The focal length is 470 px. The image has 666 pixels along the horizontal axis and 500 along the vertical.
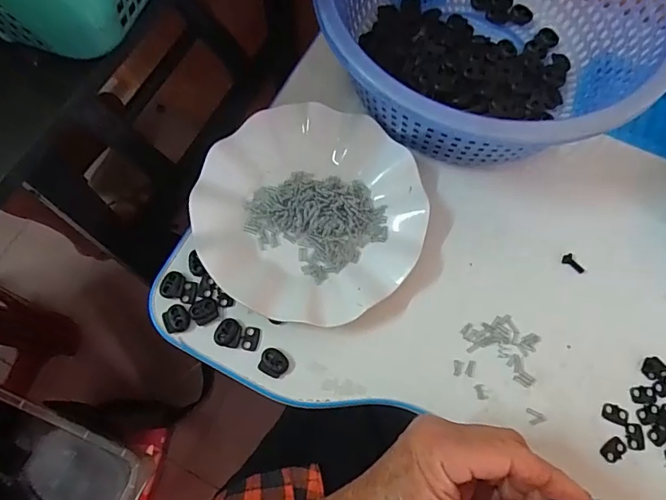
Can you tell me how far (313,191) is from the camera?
38.2 cm

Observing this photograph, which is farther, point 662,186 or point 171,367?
point 171,367

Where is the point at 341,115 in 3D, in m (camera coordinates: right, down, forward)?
(0.007, -0.117, 0.408)

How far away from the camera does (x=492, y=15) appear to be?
0.470m

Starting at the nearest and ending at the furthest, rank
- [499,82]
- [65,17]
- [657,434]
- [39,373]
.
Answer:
[65,17], [657,434], [499,82], [39,373]

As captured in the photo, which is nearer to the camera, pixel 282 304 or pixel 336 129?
pixel 282 304

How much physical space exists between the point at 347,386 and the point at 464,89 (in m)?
0.253

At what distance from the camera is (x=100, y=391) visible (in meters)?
1.195

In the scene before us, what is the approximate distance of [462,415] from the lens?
34.2 centimetres

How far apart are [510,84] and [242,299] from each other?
28.9cm

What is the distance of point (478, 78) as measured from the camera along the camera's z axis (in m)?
0.394

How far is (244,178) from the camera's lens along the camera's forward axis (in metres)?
0.390

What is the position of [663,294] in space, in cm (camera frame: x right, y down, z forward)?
(26.2, 3.5, 37.8)

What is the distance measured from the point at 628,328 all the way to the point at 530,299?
77mm

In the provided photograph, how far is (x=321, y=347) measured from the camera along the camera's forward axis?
0.354 metres

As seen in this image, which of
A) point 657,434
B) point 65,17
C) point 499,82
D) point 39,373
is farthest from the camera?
point 39,373

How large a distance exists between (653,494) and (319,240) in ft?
0.975

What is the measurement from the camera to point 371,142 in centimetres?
40.2

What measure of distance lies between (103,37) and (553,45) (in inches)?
15.57

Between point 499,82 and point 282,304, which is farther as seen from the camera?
point 499,82

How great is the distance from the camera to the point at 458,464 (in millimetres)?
247

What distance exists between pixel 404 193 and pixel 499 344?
13.9 centimetres

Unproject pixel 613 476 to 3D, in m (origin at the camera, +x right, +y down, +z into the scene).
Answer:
(0.196, 0.158, 0.332)
